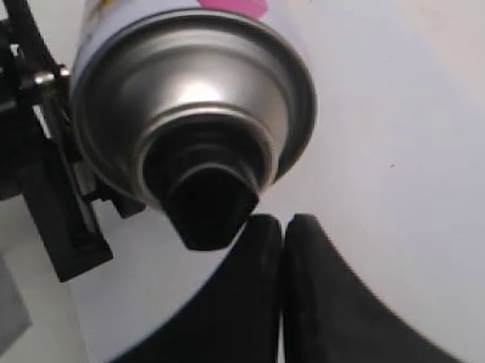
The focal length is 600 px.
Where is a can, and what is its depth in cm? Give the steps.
Pixel: (189, 26)
Edge pixels: (76, 132), (300, 49)
Span in the image = √((300 − 76)² + (132 − 49)²) = 239 px
Real span ≈ 5.7 cm
Distance = focal length × real span ÷ span in the image = 600 × 5.7 ÷ 239 = 14.3 cm
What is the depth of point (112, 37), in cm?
13.5
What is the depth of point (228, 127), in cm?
13.2
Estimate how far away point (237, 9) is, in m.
0.14
